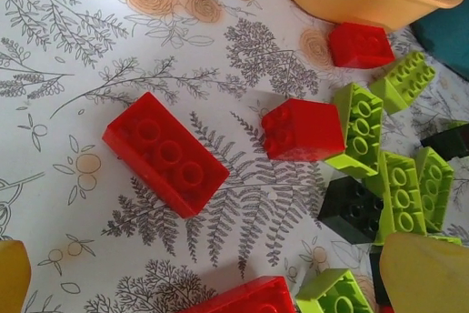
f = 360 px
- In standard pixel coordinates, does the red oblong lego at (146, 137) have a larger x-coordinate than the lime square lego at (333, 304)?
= no
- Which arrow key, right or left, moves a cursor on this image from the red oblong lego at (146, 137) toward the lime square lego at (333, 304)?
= right
